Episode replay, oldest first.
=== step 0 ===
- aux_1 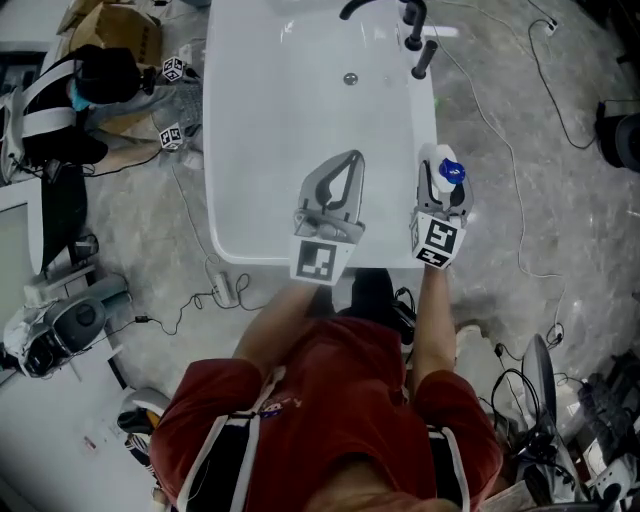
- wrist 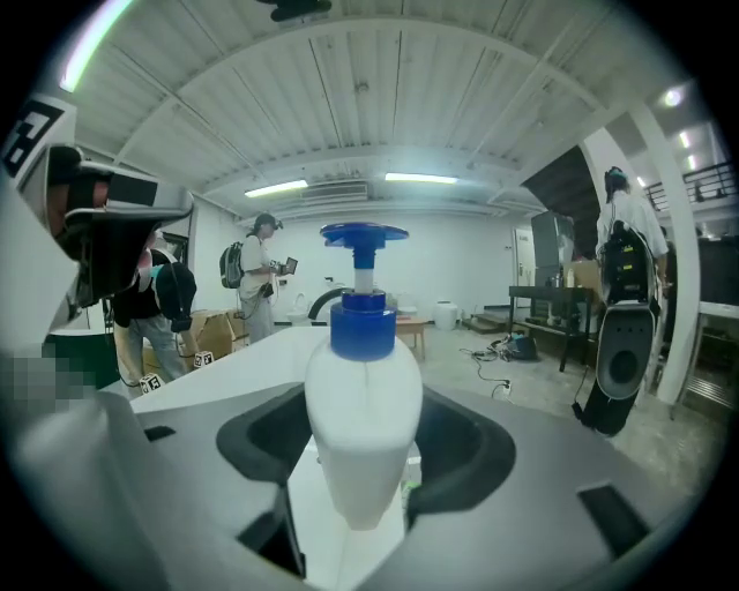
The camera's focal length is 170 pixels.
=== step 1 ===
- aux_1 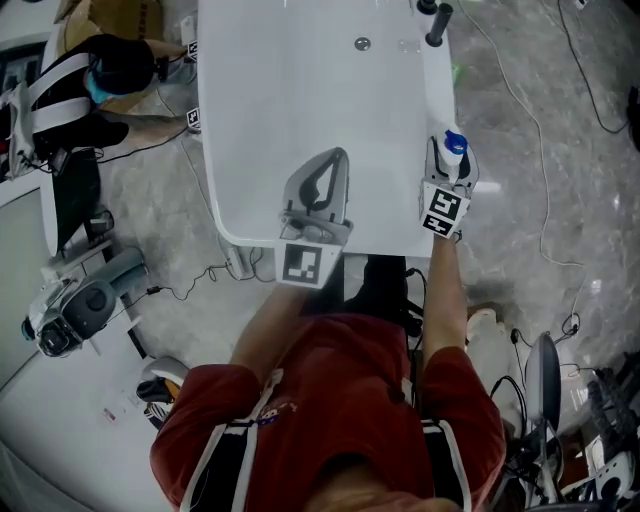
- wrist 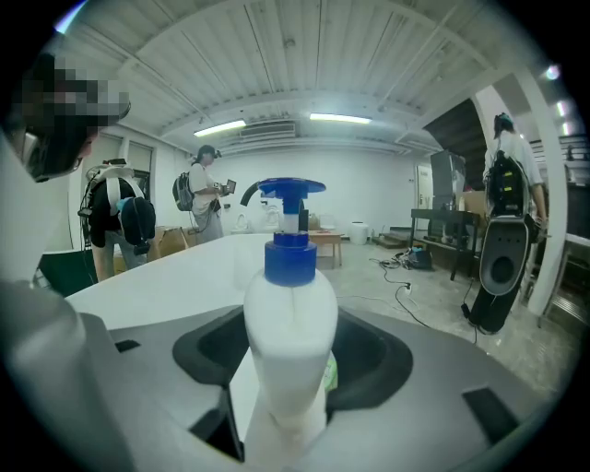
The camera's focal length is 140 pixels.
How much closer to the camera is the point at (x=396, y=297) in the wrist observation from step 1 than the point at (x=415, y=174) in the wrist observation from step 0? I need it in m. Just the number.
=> 1.11
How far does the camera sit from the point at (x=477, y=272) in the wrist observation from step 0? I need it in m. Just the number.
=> 3.43
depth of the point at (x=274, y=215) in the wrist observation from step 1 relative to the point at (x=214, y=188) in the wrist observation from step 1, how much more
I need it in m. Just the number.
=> 2.03
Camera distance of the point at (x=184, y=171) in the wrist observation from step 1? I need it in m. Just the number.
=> 2.97
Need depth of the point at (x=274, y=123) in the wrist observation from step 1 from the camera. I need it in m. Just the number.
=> 2.37
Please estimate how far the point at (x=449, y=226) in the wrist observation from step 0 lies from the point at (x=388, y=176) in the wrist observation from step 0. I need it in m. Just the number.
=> 1.88
